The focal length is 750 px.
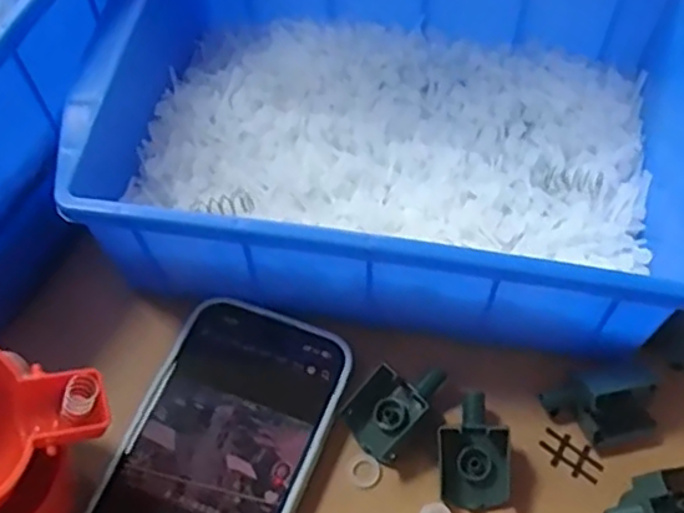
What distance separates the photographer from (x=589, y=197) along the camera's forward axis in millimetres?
335

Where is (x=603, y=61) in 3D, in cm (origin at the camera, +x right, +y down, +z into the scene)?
(13.0, -9.6, 38.1)

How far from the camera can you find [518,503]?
0.290 meters

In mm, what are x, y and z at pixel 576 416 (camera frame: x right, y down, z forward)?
(98, 67, 307)

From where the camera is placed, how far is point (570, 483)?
0.963ft

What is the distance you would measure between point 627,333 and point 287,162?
0.163 metres

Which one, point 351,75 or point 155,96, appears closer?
point 155,96

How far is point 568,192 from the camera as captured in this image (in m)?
0.338

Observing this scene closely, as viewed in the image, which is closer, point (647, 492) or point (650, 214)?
point (647, 492)

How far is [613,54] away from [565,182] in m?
0.085

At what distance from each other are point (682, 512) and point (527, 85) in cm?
21.0

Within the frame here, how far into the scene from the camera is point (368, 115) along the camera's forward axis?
366mm

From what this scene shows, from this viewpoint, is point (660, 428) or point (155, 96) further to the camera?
point (155, 96)

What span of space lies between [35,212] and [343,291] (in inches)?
5.72

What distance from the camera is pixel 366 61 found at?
0.381m

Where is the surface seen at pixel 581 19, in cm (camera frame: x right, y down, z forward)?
(11.6, -11.4, 37.4)

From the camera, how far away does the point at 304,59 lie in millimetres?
378

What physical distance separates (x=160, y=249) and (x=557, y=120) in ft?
0.646

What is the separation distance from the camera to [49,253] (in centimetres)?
35.5

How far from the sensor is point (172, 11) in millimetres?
361

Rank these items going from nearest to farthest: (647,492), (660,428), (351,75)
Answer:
(647,492) < (660,428) < (351,75)

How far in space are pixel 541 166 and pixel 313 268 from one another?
12.6cm

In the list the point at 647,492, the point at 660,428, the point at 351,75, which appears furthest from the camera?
the point at 351,75
